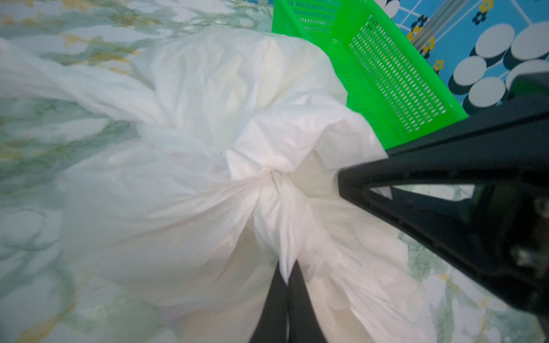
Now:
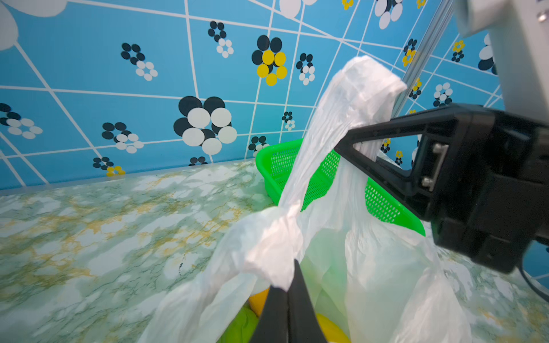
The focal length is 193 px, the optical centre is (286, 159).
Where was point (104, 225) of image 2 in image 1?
out of view
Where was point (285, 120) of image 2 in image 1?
out of view
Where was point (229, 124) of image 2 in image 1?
out of view
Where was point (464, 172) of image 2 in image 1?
moved
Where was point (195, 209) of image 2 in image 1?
[163, 33]
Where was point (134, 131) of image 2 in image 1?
out of view
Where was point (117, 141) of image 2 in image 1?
out of view
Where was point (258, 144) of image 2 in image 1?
out of view
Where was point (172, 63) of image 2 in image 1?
out of view
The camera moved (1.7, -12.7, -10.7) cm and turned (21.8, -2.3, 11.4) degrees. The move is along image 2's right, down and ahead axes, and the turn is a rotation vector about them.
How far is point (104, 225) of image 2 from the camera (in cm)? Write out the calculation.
Same point in image 1: out of view, so can't triangulate
Depth ≈ 37.9 cm
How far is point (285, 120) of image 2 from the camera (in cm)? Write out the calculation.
Same point in image 1: out of view, so can't triangulate
Depth ≈ 63.1 cm
